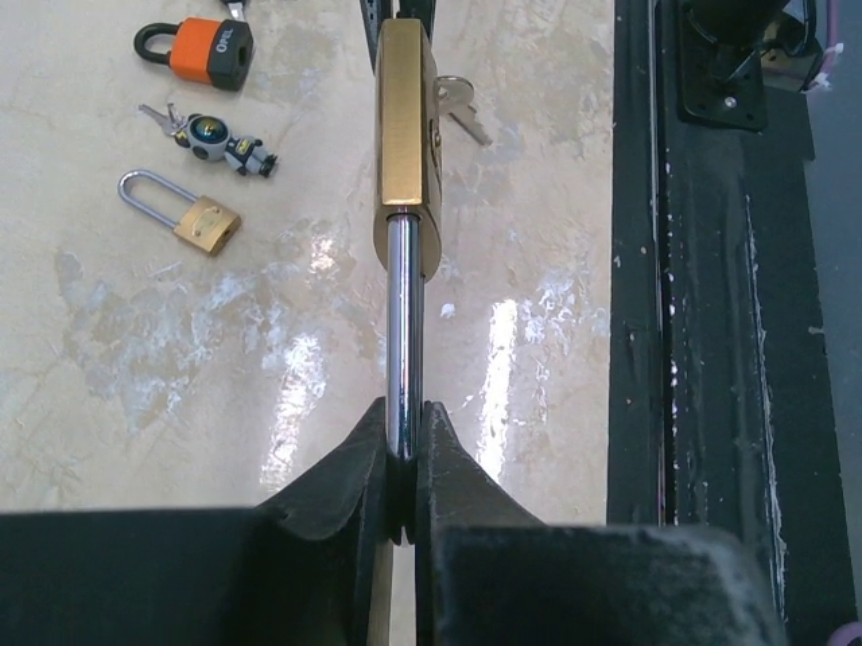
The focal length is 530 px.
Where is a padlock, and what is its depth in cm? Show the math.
Pixel: (208, 225)
Opposite edges: (121, 177), (230, 237)
Span in pixels = sqrt((230 - 121)^2 + (237 - 177)^2) = 124 px
Real span: about 7.8 cm
Depth = focal length * real span / span in pixels = 530 * 7.8 / 124 = 33.3 cm
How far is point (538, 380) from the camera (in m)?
0.322
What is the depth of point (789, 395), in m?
0.337
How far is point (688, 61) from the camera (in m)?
0.413
